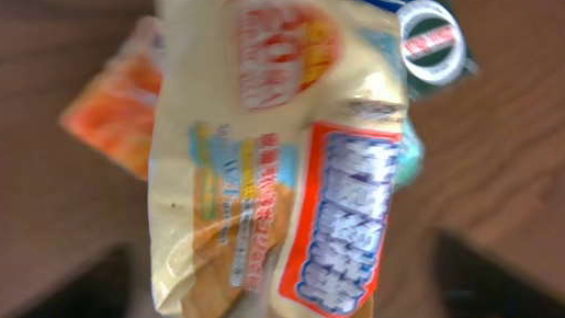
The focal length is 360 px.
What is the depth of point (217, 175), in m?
0.143
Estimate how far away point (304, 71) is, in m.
0.127
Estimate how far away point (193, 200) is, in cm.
14.6
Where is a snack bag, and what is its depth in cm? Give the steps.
Position in the image: (281, 115)
Endpoints: (153, 137), (402, 135)
Size in the image = √((402 - 153)² + (137 - 135)²) = 249 px
Physical size ≈ 9.7 cm
Distance from the camera = focal length · physical size / size in the image = 360 · 9.7 / 249 = 14.0 cm
